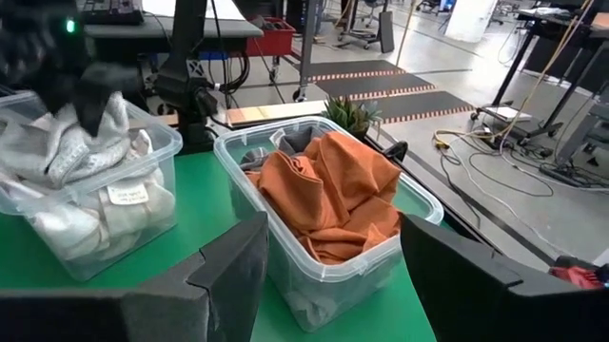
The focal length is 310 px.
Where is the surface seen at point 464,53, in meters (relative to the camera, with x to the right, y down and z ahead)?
(2.580, -1.949, 5.037)

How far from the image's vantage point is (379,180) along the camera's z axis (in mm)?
375

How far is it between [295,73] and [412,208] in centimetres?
321.2

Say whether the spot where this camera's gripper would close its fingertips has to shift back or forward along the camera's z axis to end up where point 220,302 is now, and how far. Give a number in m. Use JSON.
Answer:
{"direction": "back", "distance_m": 0.045}

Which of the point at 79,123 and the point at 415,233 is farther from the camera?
the point at 79,123

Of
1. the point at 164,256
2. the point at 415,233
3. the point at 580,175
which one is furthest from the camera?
the point at 580,175

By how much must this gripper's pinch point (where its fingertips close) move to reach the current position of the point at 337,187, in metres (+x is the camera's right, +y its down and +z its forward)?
(0.025, 0.001, 0.271)

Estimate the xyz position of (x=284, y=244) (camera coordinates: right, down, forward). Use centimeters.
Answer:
(-2.2, 6.7, 28.2)

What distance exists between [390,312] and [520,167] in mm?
2585

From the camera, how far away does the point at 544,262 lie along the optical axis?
1.65 m

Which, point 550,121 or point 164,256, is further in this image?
point 550,121

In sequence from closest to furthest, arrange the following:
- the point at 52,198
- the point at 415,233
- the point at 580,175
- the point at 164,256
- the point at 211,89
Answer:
1. the point at 415,233
2. the point at 52,198
3. the point at 164,256
4. the point at 211,89
5. the point at 580,175

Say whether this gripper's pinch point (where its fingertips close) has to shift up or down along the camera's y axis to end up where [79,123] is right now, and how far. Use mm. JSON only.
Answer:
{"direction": "up", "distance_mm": 69}

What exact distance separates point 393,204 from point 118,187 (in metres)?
0.33

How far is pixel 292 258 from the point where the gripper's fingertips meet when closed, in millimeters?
175

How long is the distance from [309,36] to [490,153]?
5.974 feet

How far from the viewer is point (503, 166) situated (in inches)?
94.97

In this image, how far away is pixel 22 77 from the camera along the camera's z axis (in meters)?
0.29

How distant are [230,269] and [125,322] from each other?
0.108 feet

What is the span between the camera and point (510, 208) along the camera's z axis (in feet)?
6.55

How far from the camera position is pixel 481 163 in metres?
2.41

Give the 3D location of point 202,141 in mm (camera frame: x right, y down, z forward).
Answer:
(-219, -63, 633)

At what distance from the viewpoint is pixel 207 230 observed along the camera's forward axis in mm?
472

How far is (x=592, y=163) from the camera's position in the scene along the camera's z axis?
256.6 centimetres

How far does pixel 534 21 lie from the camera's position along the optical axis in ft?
8.18

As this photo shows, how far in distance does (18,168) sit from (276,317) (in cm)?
32.9

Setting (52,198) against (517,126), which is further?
(517,126)
